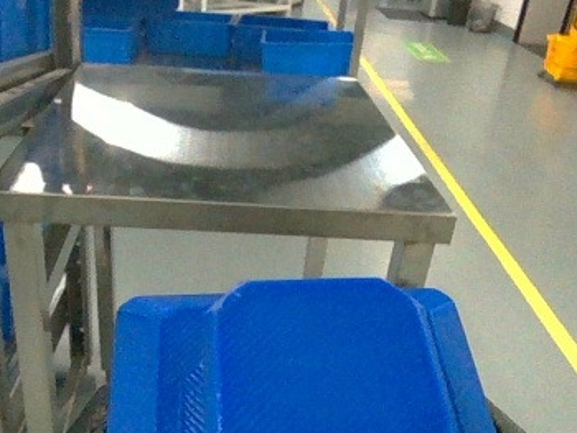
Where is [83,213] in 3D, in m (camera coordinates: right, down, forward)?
(-0.231, -0.004, 0.736)

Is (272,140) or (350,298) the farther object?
(272,140)

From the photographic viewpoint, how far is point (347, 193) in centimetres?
82.3

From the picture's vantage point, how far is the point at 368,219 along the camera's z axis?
789 millimetres

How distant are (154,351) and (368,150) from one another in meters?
0.915

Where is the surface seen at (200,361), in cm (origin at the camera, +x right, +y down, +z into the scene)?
(-1.0, 1.6, 7.4)

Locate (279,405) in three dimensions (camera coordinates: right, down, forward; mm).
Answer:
(-1, 19, 66)

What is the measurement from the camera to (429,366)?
0.238 ft

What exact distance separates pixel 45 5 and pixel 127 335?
53.53 inches

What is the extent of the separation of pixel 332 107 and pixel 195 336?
1.102 meters

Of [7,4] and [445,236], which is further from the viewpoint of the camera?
[7,4]

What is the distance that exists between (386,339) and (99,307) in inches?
57.78

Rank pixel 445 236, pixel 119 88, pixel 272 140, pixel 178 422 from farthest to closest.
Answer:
pixel 119 88
pixel 272 140
pixel 445 236
pixel 178 422

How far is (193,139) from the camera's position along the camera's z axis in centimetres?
94.9

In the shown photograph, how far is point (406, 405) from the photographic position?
68mm

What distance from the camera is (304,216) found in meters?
0.779

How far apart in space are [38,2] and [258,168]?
67.4 cm

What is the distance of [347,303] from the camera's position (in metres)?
0.078

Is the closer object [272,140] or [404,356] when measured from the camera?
[404,356]

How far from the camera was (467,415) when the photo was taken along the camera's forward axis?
2.98 inches

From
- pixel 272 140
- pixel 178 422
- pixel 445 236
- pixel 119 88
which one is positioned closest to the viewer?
pixel 178 422

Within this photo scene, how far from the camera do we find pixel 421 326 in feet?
0.252
